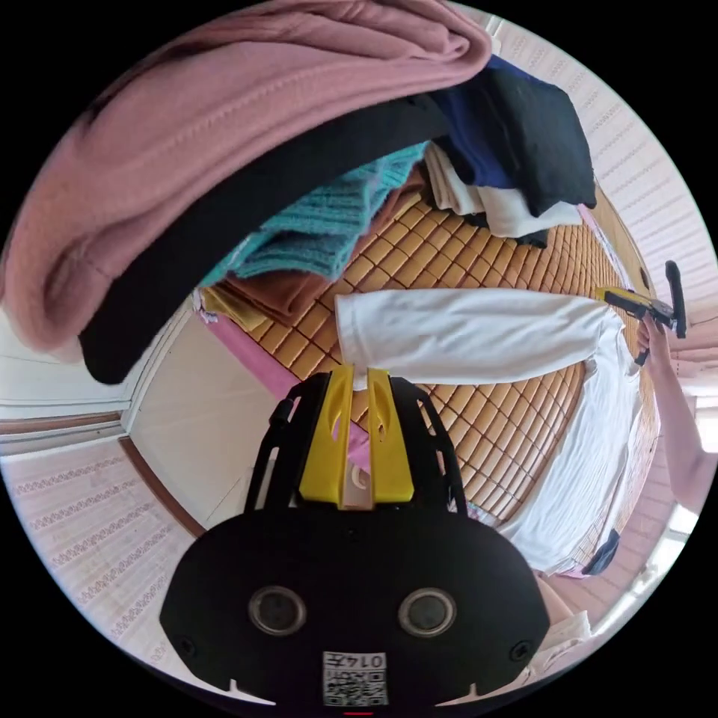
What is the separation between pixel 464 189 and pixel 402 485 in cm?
37.6

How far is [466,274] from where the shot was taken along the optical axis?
29.1cm

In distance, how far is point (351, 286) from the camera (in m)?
0.274

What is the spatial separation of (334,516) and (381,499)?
0.017 meters

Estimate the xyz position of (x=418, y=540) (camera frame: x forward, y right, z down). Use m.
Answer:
(0.043, 0.014, 0.046)

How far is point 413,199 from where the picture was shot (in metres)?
0.293

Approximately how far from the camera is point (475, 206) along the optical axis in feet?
0.808

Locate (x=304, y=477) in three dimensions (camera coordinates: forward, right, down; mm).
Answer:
(64, -20, 38)

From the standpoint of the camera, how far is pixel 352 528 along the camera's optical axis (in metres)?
0.047

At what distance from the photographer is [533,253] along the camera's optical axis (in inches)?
12.45

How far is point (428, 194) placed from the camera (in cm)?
28.1

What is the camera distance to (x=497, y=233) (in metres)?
0.250

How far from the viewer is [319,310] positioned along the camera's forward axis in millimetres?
268

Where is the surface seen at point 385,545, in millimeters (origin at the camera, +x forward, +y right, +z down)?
(42, 6, 46)
